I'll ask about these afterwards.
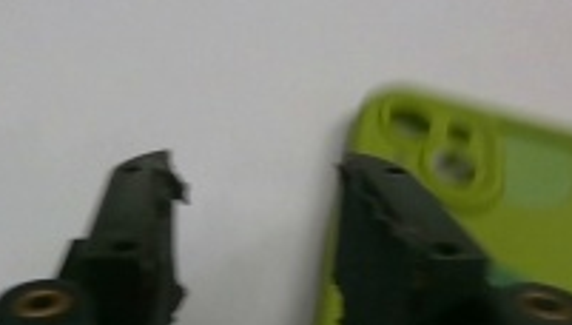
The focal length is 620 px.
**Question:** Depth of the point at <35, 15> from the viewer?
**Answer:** Approx. 8.1 inches

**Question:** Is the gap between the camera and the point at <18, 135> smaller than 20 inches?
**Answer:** Yes

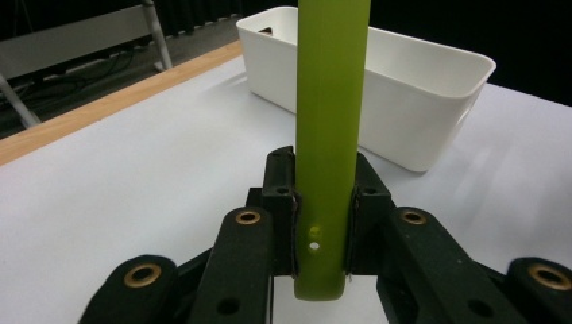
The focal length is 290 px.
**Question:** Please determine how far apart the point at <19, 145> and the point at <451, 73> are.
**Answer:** Approx. 20.3 inches

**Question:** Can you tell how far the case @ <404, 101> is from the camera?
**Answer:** Approx. 9.9 inches

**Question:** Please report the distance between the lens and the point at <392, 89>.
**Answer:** Approx. 10.0 inches

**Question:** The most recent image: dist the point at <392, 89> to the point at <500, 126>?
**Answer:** Approx. 7.6 inches

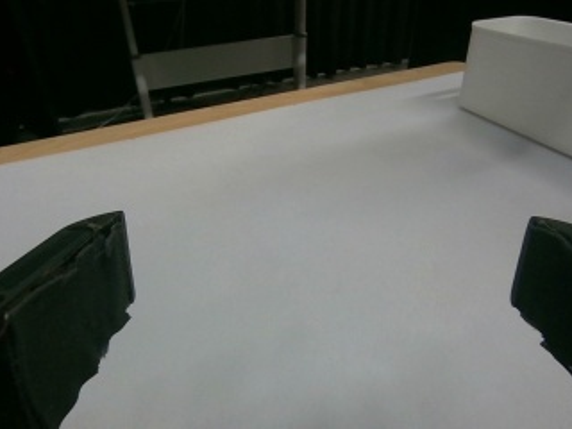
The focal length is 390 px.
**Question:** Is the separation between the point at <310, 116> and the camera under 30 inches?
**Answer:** Yes

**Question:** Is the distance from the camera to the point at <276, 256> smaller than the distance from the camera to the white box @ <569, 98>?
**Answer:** Yes

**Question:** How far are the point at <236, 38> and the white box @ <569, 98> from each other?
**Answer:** Approx. 77.8 inches

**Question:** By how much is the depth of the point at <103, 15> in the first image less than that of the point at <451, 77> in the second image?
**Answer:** 3.6 inches

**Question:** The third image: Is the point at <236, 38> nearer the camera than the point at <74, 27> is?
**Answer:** No

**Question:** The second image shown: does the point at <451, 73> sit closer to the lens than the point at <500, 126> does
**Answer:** Yes

